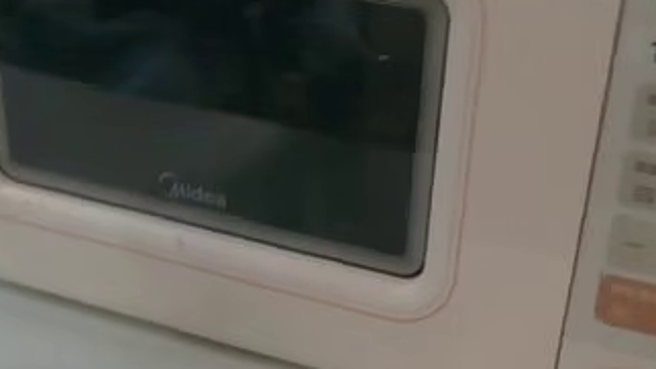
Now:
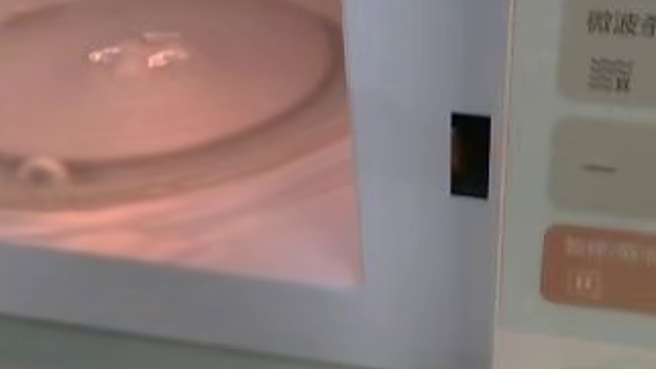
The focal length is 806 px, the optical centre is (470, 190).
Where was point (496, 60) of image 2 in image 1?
[586, 181]
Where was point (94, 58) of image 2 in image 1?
hidden
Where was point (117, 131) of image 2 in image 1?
hidden
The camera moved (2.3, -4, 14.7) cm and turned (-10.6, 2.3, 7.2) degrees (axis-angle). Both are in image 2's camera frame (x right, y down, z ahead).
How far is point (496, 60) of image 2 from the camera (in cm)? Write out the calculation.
Match in image 1: (586, 181)
Lens distortion: small
Corrected for the turn = (586, 181) rotated by (10.6, -2.3, -7.2) degrees = (544, 18)
Disparity in x = 544 - 496 = 48 px
Pixels from centre = 544 - 470 = 74 px
Depth = (focal length * move right - pixels from centre * move ahead) / disparity = (806 * 2.3 - 74 * 14.7) / 48 = (1853.8 - 1087.8) / 48 = 766 / 48 = 16.0 cm
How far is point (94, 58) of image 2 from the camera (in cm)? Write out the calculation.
Match in image 1: hidden, so can't triangulate
Depth by eye ~ 34.5 cm
